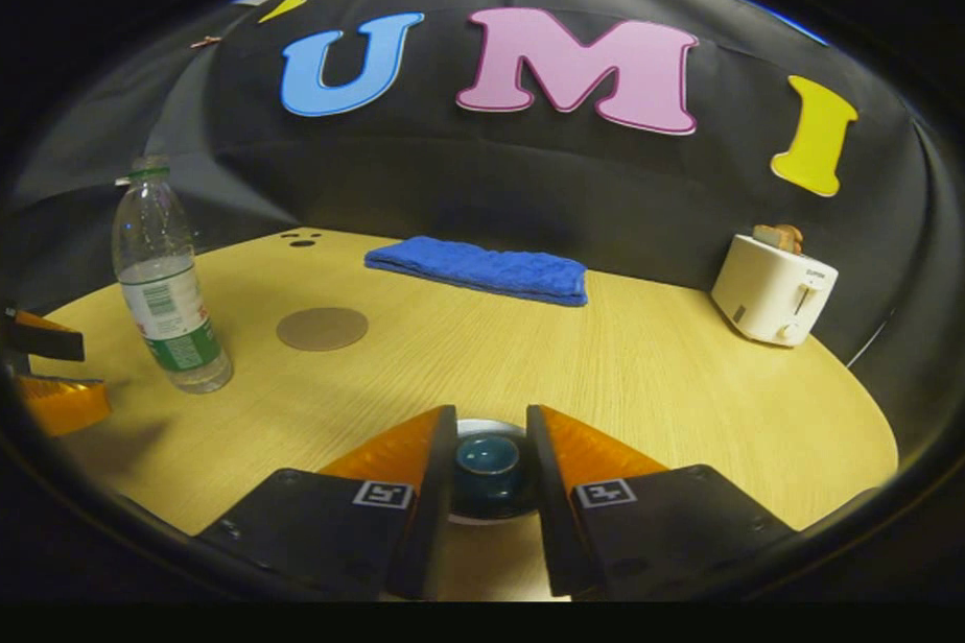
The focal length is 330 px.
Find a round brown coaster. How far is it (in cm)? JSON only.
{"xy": [323, 328], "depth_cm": 35.1}
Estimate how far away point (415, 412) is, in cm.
24.8
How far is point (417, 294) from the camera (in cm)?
48.0
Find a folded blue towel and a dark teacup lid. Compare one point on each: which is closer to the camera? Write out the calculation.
Folded blue towel: at (479, 270), depth ~ 54.3 cm
Dark teacup lid: at (488, 456), depth ~ 11.1 cm
Comparison: 11.1 < 54.3
Closer: dark teacup lid
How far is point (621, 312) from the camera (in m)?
0.481
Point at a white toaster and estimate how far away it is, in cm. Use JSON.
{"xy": [772, 288], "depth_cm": 36.6}
